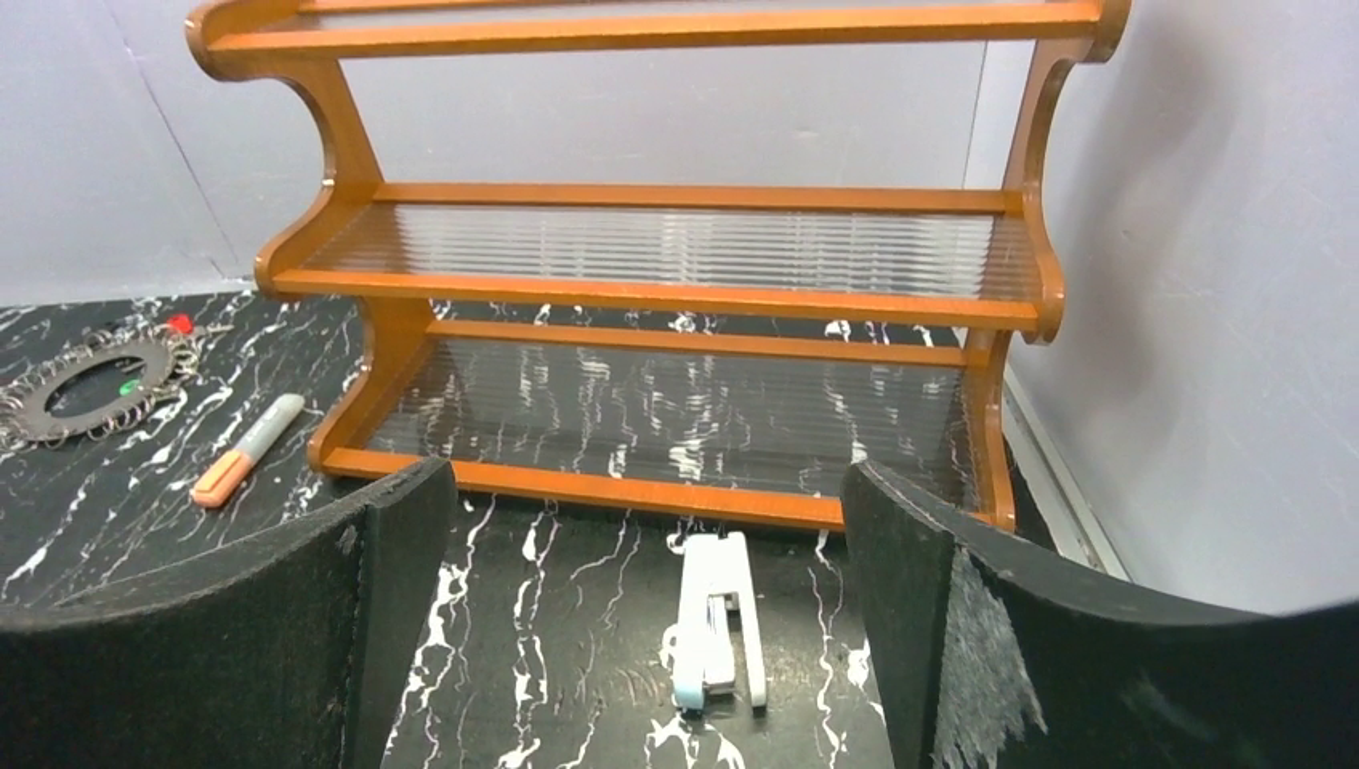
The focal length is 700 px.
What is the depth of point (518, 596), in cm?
44.7
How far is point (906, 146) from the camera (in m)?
0.68
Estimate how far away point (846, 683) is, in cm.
38.8
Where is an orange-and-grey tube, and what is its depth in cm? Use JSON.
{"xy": [228, 471], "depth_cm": 53.4}
